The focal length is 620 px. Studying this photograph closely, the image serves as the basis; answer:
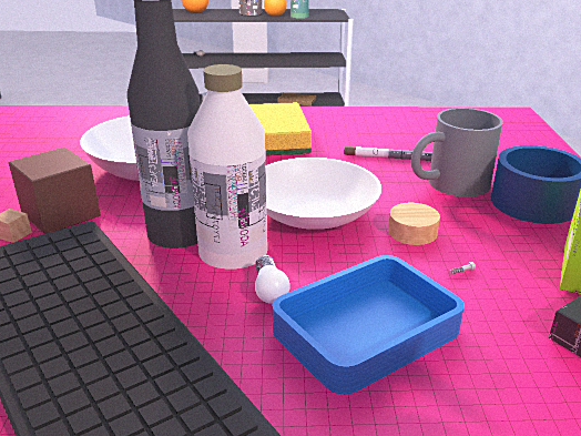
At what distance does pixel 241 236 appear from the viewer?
0.540m

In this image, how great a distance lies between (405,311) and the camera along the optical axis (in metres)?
0.495

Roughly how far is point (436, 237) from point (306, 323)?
0.186 metres

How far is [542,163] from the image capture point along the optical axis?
2.231ft

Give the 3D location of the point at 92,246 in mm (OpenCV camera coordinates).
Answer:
(-174, 26, 555)

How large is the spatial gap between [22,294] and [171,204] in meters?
0.143

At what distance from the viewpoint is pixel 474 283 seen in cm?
53.4

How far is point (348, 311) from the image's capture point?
1.625 feet

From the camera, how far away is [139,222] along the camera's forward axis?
627 mm

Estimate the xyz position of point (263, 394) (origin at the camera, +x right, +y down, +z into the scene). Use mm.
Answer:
(-19, 120, 420)

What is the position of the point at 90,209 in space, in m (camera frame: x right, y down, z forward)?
(-0.198, -0.008, 0.627)

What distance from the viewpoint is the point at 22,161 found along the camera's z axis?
615 mm

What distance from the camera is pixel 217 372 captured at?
0.419 m

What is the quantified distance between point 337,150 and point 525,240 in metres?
0.276

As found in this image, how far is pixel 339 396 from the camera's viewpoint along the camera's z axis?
1.369 feet
